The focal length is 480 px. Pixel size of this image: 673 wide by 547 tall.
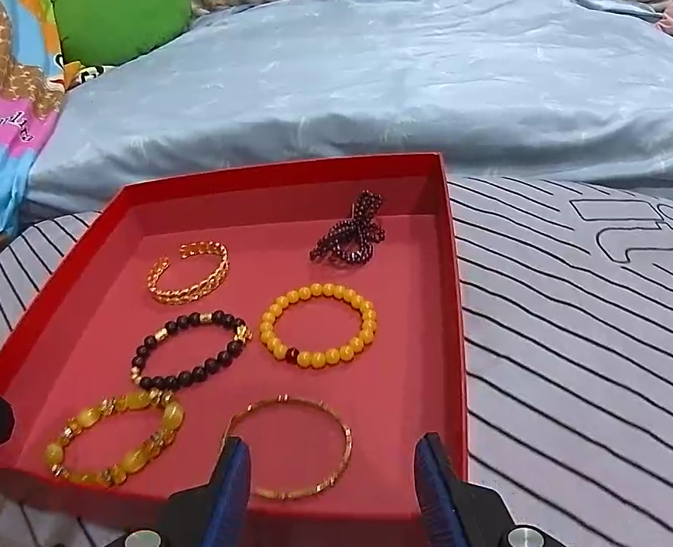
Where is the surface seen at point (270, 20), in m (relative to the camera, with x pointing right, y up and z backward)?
(-0.140, 0.556, -0.936)

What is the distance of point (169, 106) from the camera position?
1.789 ft

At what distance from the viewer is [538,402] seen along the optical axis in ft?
0.669

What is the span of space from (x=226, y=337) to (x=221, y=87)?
0.411m

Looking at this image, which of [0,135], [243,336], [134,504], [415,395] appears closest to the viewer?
[134,504]

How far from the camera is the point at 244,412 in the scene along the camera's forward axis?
22.3 centimetres

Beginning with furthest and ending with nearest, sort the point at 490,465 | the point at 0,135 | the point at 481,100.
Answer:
the point at 0,135 → the point at 481,100 → the point at 490,465

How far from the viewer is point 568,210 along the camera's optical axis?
32.1 cm

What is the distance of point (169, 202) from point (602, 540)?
350mm

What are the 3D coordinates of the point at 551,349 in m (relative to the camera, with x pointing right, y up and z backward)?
(0.111, -0.037, -0.227)

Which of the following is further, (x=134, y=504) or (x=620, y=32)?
(x=620, y=32)

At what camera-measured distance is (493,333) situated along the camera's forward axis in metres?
0.242

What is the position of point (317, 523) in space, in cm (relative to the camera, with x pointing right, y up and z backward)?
(-0.6, -7.6, -13.3)

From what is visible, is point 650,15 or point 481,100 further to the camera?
point 650,15

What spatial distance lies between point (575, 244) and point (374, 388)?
0.173 metres

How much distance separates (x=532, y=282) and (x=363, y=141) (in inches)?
8.99

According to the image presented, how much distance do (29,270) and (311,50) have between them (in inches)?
19.17

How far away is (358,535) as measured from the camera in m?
0.137

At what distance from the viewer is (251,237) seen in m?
0.344

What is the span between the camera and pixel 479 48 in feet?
1.919

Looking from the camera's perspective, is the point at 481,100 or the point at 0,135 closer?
the point at 481,100

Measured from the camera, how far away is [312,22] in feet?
2.781

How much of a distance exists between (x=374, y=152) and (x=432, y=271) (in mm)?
190
